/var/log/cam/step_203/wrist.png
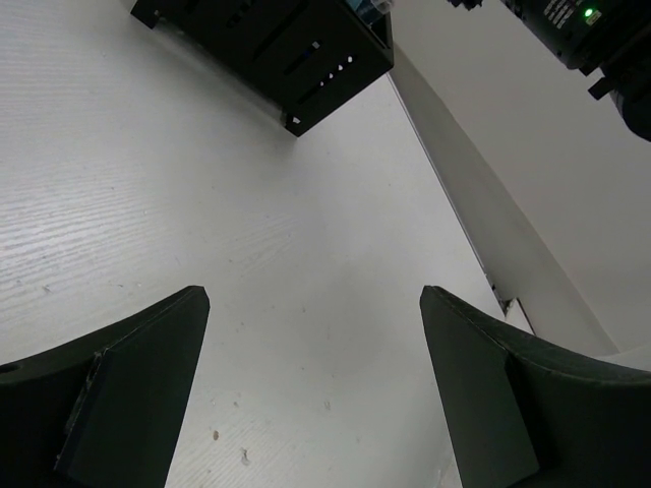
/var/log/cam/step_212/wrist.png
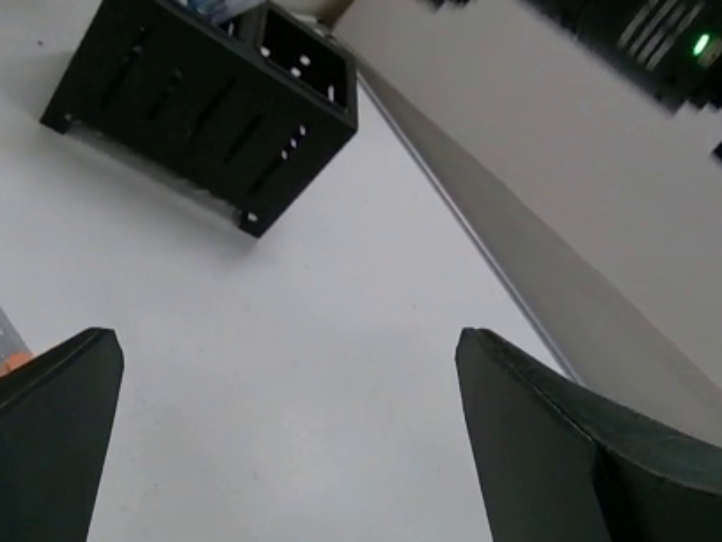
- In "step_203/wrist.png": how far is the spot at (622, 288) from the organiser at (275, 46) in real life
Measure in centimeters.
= 69.1
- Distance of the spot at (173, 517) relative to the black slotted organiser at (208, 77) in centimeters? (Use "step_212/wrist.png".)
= 28.1
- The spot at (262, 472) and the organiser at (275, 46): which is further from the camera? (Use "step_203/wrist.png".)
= organiser at (275, 46)
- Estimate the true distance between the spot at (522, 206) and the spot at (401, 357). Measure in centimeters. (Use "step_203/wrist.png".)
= 43.4
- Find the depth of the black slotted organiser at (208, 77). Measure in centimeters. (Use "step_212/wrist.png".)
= 46.3
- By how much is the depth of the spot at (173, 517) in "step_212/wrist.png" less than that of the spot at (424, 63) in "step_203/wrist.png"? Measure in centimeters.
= 34.8
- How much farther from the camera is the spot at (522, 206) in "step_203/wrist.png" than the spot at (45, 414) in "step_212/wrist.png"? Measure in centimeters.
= 61.1
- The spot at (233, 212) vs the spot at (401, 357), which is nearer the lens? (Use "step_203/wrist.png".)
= spot at (233, 212)
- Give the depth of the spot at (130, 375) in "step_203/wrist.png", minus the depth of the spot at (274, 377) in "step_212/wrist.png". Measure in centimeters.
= -38.7
